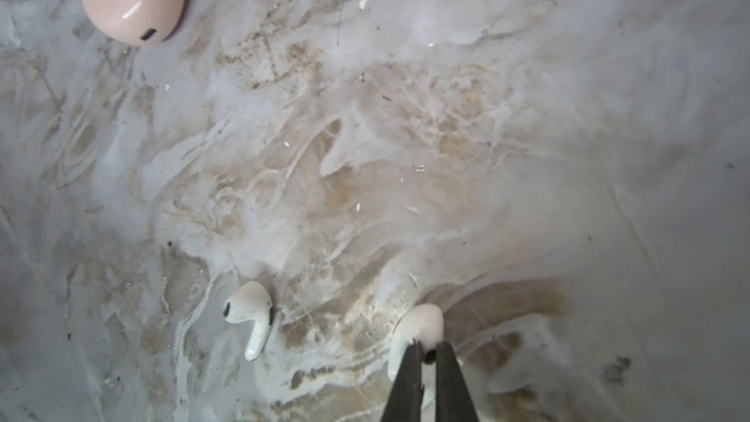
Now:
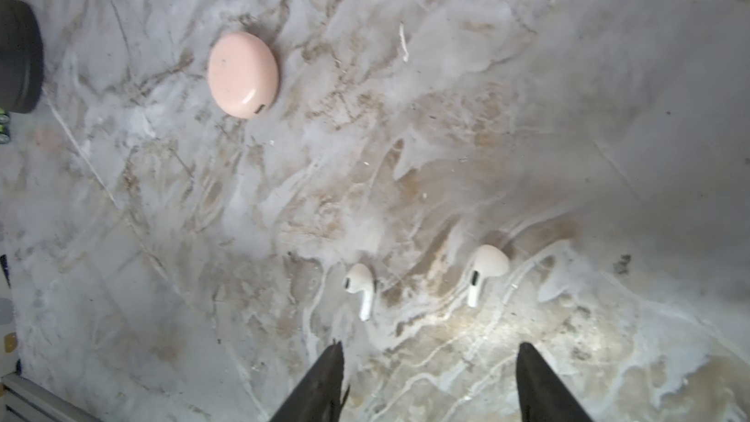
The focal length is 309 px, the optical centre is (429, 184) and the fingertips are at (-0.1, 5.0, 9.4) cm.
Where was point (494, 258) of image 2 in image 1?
[437, 319]
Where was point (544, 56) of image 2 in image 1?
[561, 41]
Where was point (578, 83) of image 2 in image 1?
[604, 92]
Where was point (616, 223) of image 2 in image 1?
[620, 310]
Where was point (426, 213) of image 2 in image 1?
[356, 232]
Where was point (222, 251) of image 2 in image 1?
[86, 220]
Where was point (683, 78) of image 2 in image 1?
out of view
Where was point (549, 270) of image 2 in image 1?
[512, 352]
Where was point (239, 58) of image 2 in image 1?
out of view
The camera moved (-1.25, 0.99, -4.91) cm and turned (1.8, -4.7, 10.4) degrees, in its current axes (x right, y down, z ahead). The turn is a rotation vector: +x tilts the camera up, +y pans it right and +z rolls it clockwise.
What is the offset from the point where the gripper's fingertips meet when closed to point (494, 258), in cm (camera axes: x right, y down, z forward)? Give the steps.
Same point in image 1: (437, 319)
Lens distortion: small
Without the rotation = (437, 319) rotated by (-1.8, 4.7, -10.4) degrees = (488, 326)
Parallax in y = 326 - 258 = 68 px
Pixels from centre = 326 - 184 = 142 px
Depth = (focal length * move down - pixels from centre * move ahead) / parallax = (309 * 0.99 - 142 * (-4.91)) / 68 = (305.91 - (-697.22)) / 68 = 1003.13 / 68 = 14.8 cm
Right of the camera ≈ 3.1 cm
Down from the camera ≈ 3.3 cm
Offset = (right, down, depth) - fingertips = (3.1, 3.3, 14.8) - (-0.1, 5.0, 9.4) = (3.2, -1.7, 5.4) cm
Would closing now pinch that exact spot? no
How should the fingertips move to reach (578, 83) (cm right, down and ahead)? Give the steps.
Same point in image 1: (604, 92)
Lens distortion: small
Without the rotation = (604, 92) rotated by (-1.8, 4.7, -10.4) degrees = (617, 65)
Parallax in x = 617 - 578 = 39 px
Pixels from centre = 617 - 429 = 188 px
Depth = (focal length * move right - pixels from centre * move ahead) / parallax = (309 * (-1.25) - 188 * (-4.91)) / 39 = (-386.25 - (-923.08)) / 39 = 536.83 / 39 = 13.8 cm
Right of the camera ≈ 6.7 cm
Down from the camera ≈ -4.2 cm
Offset = (right, down, depth) - fingertips = (6.7, -4.2, 13.8) - (-0.1, 5.0, 9.4) = (6.8, -9.2, 4.4) cm
Would closing now pinch that exact spot? no
